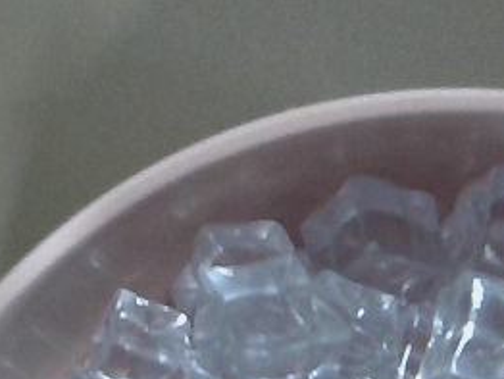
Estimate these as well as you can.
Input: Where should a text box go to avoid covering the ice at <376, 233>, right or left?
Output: left
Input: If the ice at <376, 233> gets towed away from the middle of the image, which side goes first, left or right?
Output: right
